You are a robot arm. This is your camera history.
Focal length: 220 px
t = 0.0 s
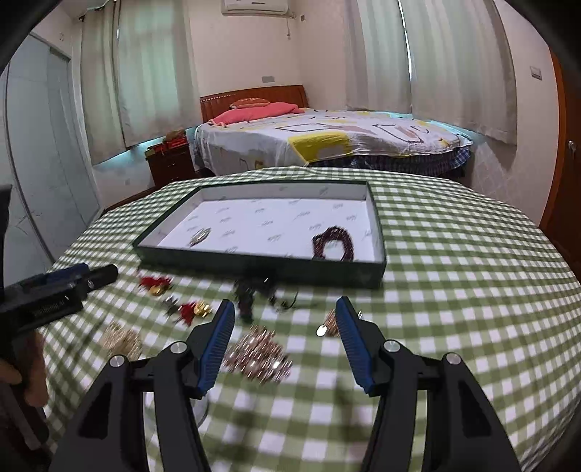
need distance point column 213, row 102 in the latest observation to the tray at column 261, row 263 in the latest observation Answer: 2606 mm
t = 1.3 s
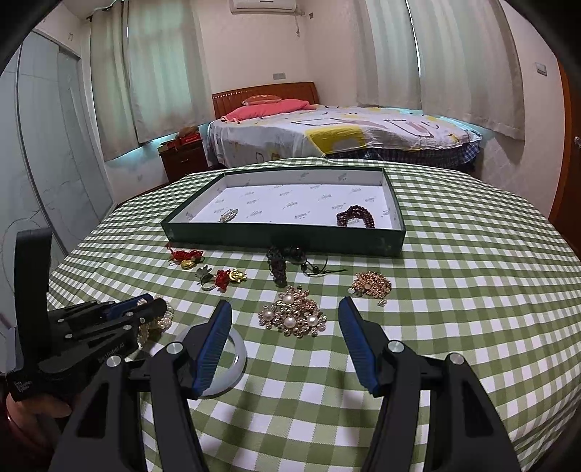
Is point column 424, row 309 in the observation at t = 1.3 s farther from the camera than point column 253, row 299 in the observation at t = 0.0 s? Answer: No
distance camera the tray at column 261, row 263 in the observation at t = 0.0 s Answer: 223 mm
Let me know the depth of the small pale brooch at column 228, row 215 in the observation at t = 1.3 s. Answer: 348 mm
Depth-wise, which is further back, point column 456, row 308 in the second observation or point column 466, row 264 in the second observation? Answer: Point column 466, row 264 in the second observation
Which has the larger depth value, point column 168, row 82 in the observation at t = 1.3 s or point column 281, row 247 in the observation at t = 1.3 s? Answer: Point column 168, row 82 in the observation at t = 1.3 s
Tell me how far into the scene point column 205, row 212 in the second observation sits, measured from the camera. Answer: 384 mm
